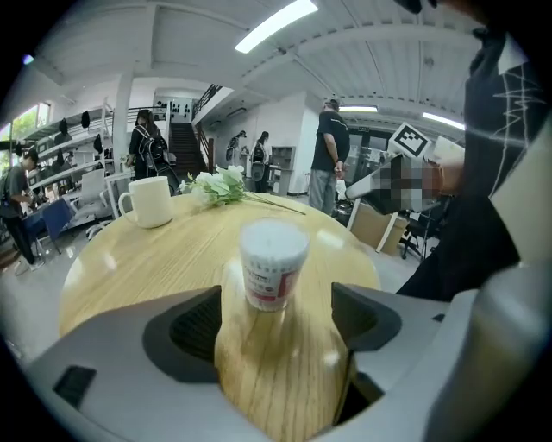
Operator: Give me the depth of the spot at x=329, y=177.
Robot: 1338 millimeters, roughly.
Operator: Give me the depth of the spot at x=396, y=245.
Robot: 1398 millimeters, roughly.
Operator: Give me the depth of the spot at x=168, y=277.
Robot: 124 millimeters, roughly.
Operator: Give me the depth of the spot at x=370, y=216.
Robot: 1525 millimeters, roughly.
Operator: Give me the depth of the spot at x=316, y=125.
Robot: 3091 millimeters, roughly.
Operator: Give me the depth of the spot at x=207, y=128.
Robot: 4830 millimeters, roughly.
